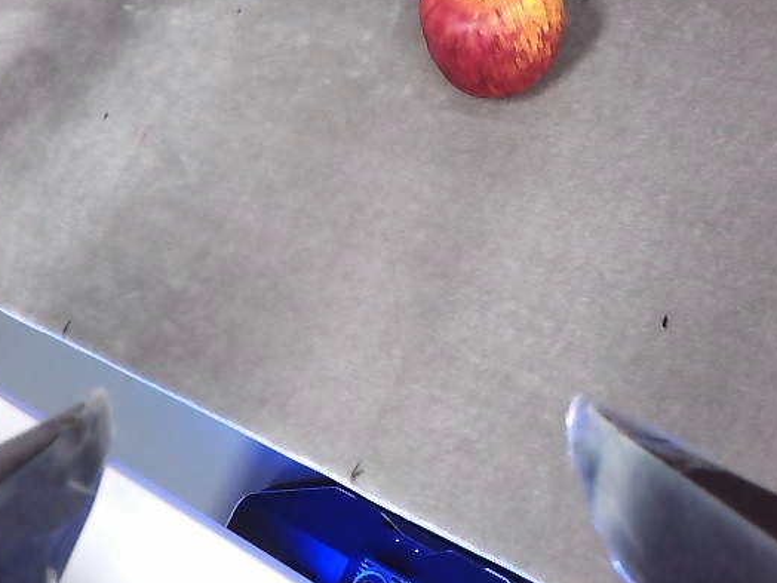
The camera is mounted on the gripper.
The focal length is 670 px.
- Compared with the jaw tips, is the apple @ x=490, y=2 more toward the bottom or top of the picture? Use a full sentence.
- The apple @ x=490, y=2 is closer to the top edge than the jaw tips.
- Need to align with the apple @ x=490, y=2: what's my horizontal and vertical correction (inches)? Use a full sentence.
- Aligning the claw with the apple @ x=490, y=2 in the gripper's own frame takes 2.8 in to the right and 3.3 in up.
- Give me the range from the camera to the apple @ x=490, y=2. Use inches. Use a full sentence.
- The apple @ x=490, y=2 is at a depth of 12.8 in.
